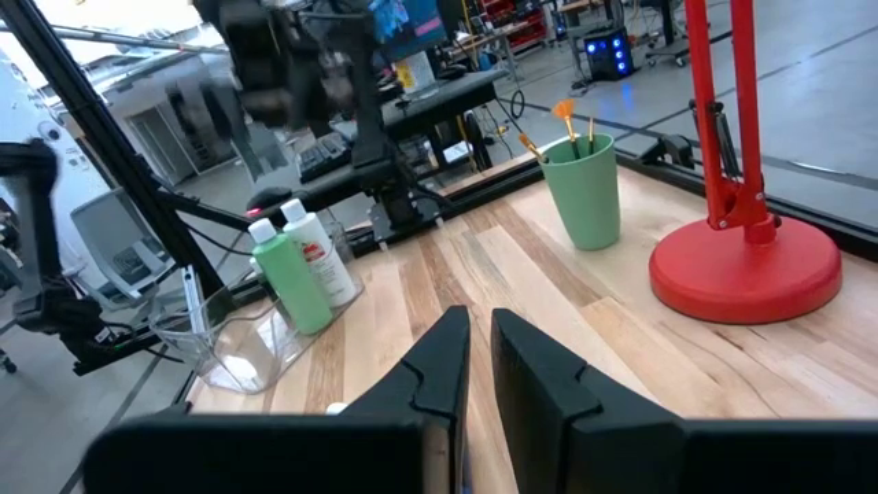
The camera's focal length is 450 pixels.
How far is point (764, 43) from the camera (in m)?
3.900
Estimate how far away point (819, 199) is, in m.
1.947
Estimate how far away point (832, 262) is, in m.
0.362
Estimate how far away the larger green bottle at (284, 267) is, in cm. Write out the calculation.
Actual size: about 16.6 cm
Endpoints: (257, 221), (320, 328)
Apparent size = sqrt((320 - 257)^2 + (328 - 221)^2) = 124 px
Depth = focal length * actual size / apparent size = 450 * 16.6 / 124 = 60.2 cm
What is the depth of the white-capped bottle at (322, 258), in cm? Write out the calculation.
Actual size: about 16.6 cm
Endpoints: (287, 202), (349, 301)
Apparent size = sqrt((349 - 287)^2 + (301 - 202)^2) = 117 px
Depth = focal length * actual size / apparent size = 450 * 16.6 / 117 = 63.8 cm
